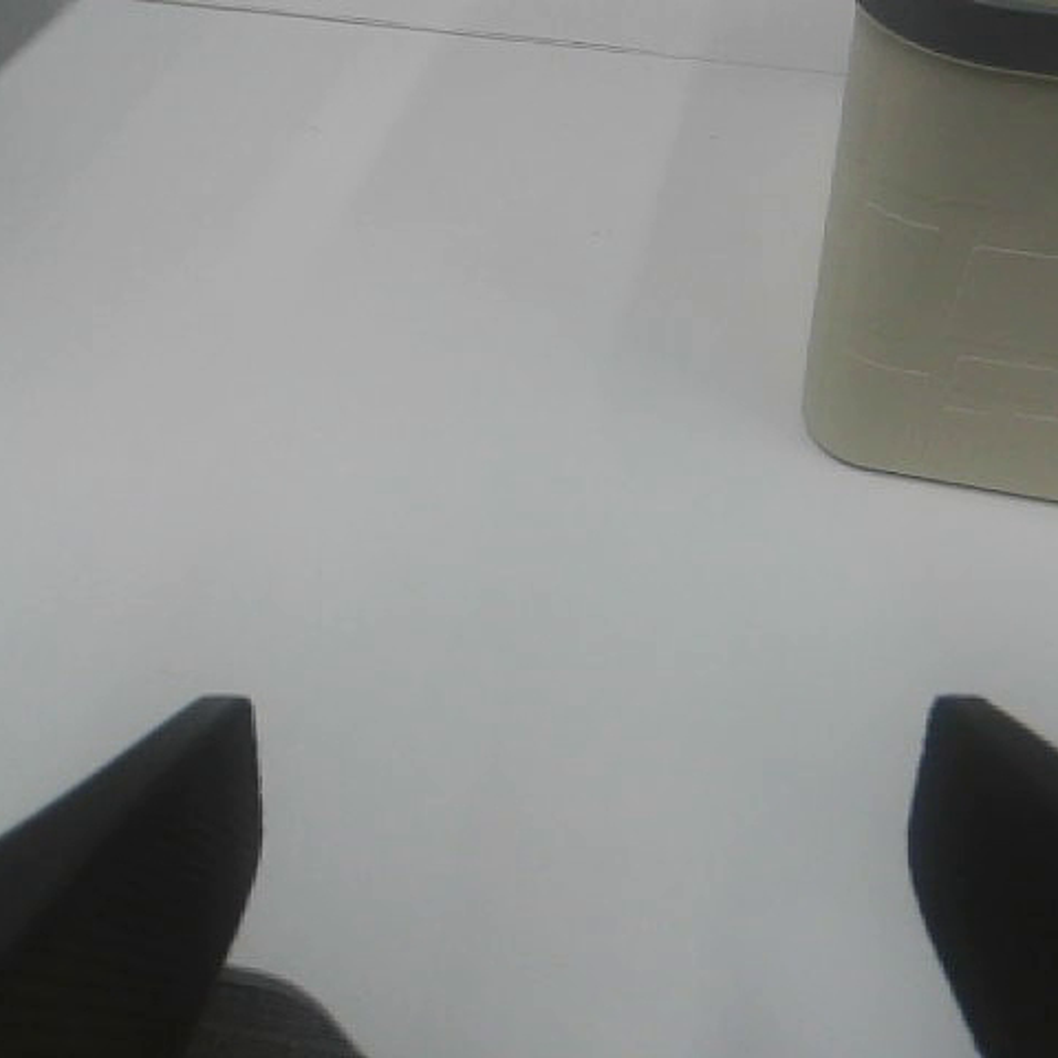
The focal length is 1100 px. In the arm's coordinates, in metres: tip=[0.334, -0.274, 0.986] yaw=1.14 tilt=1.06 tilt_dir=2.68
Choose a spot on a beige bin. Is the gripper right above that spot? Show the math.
Beige bin: pixel (1050, 331)
Spot straight below the gripper: below the image
Error right in the image ~ 0.176 m
Error up in the image ~ 0.238 m
Image right, in the arm's axes = (cos(yaw), sin(yaw)) = (cos(1.14), sin(1.14)) = (0.418, 0.909)
Image up, in the arm's axes = (-sin(yaw), cos(yaw)) = (-0.909, 0.418)
Move = error right * image right + error up * image up = 0.176 * (0.418, 0.909) + 0.238 * (-0.909, 0.418) = (-0.143, 0.259) m
Target = tip + move = (0.334, -0.274) + (-0.143, 0.259) = (0.191, -0.015) m
Length of the move = sqrt((-0.143)**2 + 0.259**2) = 0.296 m
Lined up (within 0.02 m)? 0.296 >= 0.02, so no
